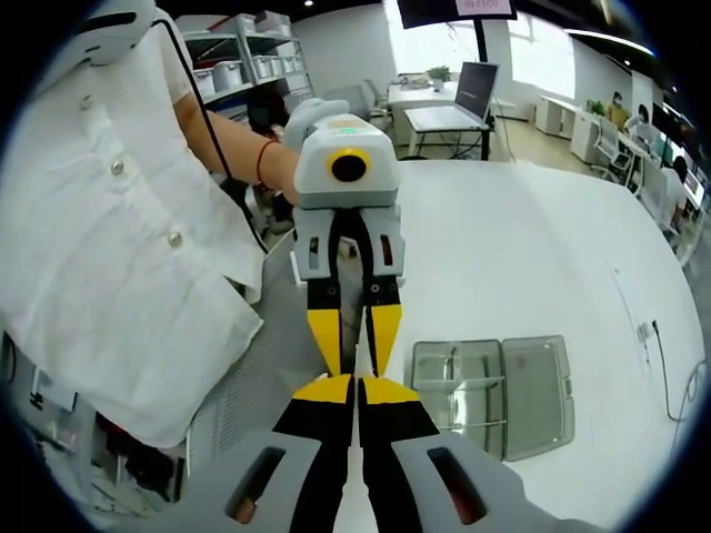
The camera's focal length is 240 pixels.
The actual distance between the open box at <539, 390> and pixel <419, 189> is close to 53.3 centimeters.
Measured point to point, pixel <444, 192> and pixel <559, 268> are 34.0 centimeters apart.
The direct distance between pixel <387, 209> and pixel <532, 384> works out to 28.7 centimeters.
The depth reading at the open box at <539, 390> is 20.9 centimeters.
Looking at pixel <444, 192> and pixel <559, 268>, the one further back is pixel <444, 192>.
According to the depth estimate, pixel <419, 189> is 58.1 centimeters from the camera.
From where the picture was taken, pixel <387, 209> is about 18.4 centimeters away.
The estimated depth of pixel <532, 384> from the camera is 21.6 centimeters.
